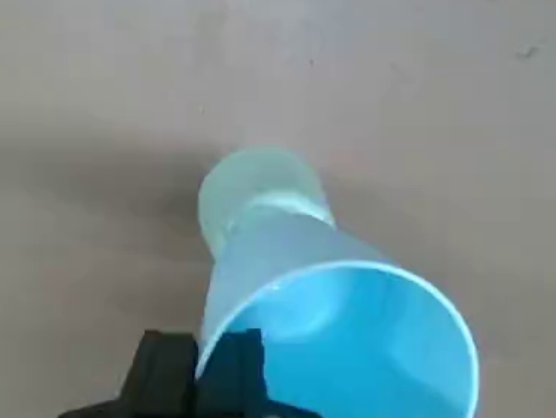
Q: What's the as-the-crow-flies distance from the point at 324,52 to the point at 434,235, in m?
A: That's roughly 0.128 m.
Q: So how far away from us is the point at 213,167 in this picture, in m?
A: Close to 0.329 m.
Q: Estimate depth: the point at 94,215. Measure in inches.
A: 12.8 in or so.
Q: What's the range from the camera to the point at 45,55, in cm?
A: Somewhere near 30.2 cm.
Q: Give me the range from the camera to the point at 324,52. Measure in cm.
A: The point at 324,52 sits about 32.2 cm away.
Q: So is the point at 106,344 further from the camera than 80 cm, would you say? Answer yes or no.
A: no
